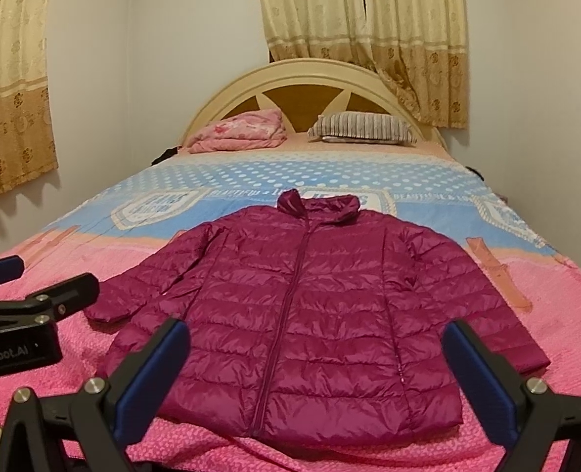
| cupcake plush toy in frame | No. |
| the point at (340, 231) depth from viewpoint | 623 millimetres. |
